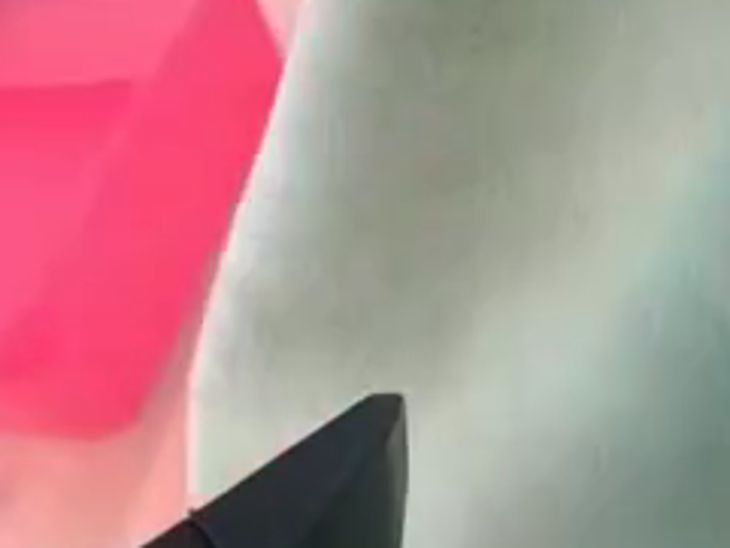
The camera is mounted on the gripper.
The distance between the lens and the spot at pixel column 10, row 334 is 29 cm.
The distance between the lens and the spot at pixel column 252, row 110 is 37 cm.
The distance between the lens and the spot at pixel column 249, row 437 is 23 cm.
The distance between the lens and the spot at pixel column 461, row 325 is 21 cm.
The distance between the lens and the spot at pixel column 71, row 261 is 30 cm.
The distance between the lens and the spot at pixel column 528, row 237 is 20 cm.
